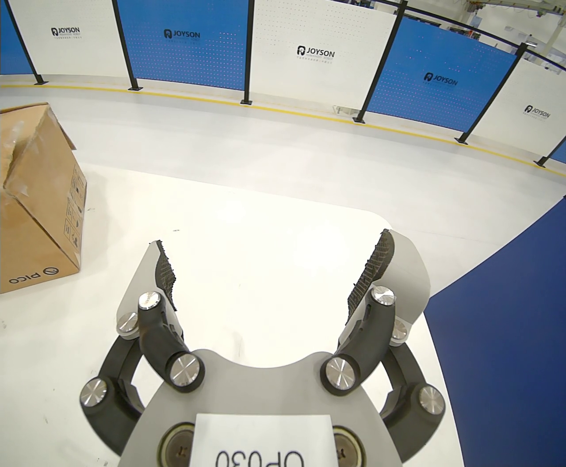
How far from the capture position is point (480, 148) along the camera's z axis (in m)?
2.535

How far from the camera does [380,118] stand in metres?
2.524

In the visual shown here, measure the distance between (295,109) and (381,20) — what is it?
119.4cm

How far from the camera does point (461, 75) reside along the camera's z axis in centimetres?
206.3

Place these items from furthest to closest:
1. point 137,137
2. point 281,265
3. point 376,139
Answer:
point 376,139 > point 137,137 > point 281,265

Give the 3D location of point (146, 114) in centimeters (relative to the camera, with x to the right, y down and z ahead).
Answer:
(-117.6, -113.5, 207.7)

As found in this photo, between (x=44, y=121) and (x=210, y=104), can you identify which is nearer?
(x=44, y=121)

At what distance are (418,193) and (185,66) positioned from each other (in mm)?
2768

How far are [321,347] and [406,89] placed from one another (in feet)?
10.060

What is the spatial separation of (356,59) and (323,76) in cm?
36.9

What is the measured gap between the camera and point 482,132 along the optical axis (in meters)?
2.466

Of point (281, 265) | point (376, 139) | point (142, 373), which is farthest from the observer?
point (376, 139)

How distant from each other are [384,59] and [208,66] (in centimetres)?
193.7

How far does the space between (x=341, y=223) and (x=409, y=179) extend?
5.854ft

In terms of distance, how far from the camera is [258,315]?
11.99 inches

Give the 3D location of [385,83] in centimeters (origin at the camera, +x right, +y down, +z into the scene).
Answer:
(136.0, -164.0, 224.3)

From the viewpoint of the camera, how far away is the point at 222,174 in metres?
1.519

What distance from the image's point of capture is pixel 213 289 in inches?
12.76

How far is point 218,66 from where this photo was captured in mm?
2321

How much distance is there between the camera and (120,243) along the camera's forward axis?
1.187ft

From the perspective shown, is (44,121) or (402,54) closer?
(44,121)

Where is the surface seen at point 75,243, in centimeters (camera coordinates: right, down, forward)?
(-29.4, 2.2, 32.8)

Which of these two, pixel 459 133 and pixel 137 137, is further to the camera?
pixel 459 133
